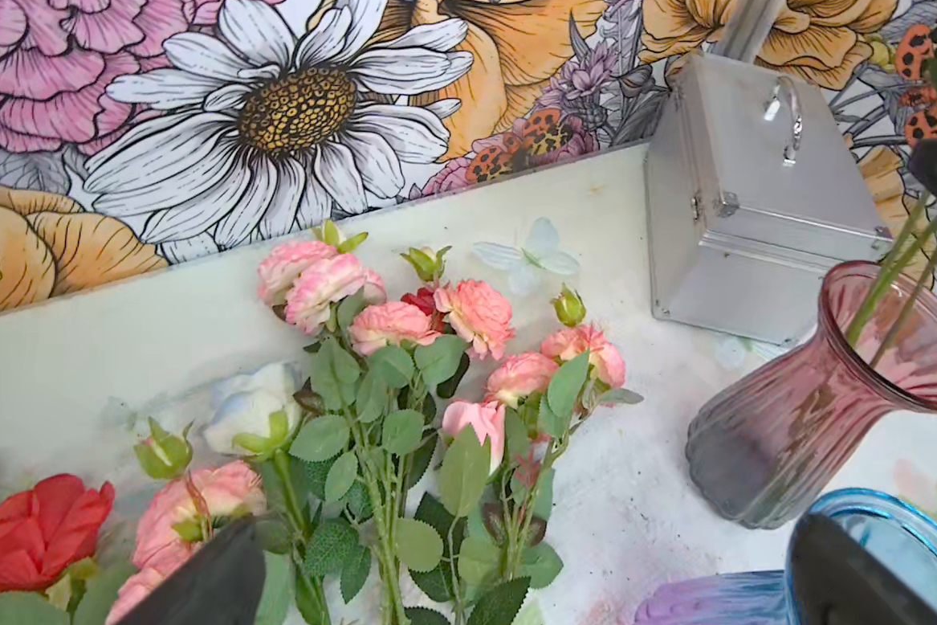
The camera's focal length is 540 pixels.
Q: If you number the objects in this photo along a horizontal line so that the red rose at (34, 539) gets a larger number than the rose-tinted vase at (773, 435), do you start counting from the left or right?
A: right
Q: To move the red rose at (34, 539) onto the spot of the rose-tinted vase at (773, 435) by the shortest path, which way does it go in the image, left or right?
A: right
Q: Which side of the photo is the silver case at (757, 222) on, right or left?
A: right
